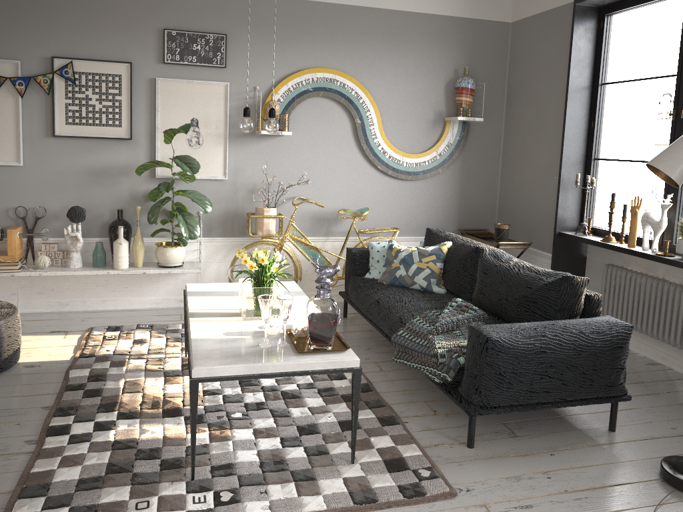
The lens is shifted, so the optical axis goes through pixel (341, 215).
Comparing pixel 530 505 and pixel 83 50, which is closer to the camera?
pixel 530 505

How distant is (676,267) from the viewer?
403 cm

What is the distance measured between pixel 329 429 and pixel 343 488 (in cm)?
52

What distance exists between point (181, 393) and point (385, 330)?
1287mm

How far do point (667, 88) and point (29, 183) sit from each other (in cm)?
4646

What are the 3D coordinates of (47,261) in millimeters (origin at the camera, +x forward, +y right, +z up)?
(4467, -2229, -348)

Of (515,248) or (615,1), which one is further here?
(515,248)

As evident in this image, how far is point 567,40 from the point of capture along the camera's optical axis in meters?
4.73

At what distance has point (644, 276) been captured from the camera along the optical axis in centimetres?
418

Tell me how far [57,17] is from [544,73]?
3932mm

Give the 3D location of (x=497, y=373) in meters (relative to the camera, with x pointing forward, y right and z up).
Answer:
(2.75, 0.73, -0.74)

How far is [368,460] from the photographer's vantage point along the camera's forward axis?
2.67 metres

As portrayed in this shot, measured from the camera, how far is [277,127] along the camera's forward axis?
3.05 meters

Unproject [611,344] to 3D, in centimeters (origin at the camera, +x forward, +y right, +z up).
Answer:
(292, 134, -64)

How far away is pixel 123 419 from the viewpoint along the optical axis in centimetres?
295

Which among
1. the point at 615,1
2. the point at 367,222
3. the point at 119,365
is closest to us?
the point at 119,365

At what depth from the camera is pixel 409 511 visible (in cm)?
233

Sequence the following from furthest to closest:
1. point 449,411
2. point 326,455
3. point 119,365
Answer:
point 119,365, point 449,411, point 326,455

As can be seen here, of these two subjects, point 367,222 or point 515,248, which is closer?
point 515,248

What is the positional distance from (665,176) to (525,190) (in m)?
2.71

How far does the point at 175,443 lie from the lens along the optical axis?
2737 mm

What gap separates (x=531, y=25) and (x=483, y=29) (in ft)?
1.47

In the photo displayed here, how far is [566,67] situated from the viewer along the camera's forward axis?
4.74 metres
